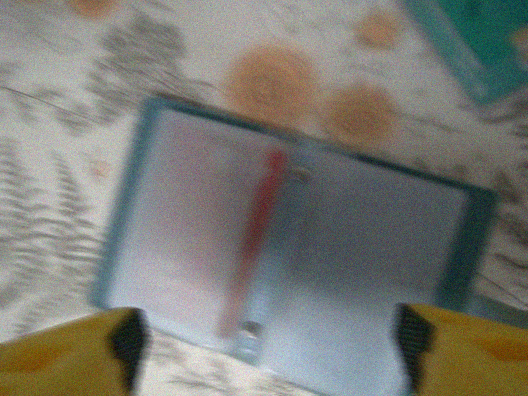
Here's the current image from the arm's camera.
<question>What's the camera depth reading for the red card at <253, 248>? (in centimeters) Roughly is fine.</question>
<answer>13</answer>
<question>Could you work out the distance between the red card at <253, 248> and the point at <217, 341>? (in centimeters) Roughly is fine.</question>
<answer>4</answer>
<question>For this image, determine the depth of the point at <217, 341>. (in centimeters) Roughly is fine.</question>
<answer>14</answer>
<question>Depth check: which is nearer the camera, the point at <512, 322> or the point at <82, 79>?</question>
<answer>point at <512, 322></answer>
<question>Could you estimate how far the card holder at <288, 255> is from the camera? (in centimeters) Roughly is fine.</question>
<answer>13</answer>
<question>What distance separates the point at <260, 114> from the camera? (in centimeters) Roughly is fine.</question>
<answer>15</answer>
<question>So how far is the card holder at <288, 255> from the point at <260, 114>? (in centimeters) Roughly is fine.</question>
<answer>6</answer>
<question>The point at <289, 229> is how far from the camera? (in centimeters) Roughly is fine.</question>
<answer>13</answer>
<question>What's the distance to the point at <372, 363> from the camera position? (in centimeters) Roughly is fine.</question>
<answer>13</answer>
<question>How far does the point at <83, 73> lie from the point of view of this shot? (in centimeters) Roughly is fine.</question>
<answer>16</answer>
